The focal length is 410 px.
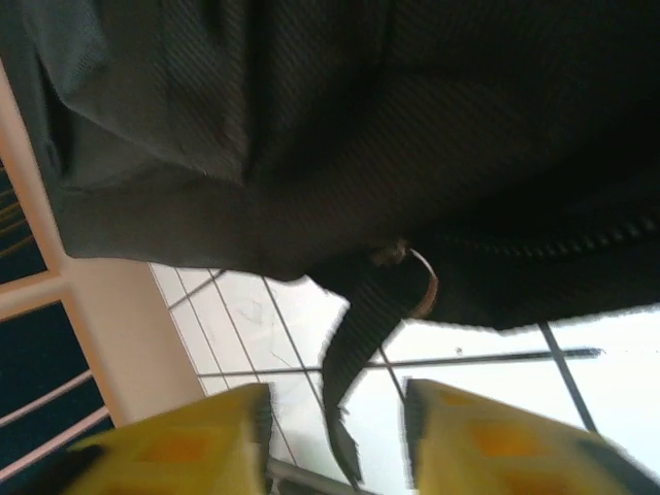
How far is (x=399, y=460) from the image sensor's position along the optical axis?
25.7 cm

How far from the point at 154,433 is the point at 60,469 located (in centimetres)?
1.4

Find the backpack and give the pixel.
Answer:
(309, 124)

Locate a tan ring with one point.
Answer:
(429, 295)

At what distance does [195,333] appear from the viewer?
1.658ft

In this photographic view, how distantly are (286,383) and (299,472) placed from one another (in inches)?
4.25

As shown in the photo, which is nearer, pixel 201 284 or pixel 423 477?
pixel 423 477

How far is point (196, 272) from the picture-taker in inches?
16.95

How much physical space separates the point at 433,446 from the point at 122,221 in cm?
13.3

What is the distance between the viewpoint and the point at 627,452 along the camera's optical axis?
0.478 feet

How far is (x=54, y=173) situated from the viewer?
6.67 inches

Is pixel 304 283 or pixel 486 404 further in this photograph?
pixel 304 283

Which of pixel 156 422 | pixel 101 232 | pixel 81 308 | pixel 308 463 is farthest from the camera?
pixel 81 308

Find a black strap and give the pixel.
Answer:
[356,340]

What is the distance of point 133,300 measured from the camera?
0.58 meters

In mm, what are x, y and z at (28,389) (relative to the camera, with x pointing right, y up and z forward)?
(-381, -174, 510)

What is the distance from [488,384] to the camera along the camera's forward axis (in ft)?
0.60

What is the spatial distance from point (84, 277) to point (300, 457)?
40.0 cm

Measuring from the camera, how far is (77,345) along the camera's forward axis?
0.55 m

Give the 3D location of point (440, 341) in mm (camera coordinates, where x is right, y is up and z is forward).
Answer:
(54, -44, 197)
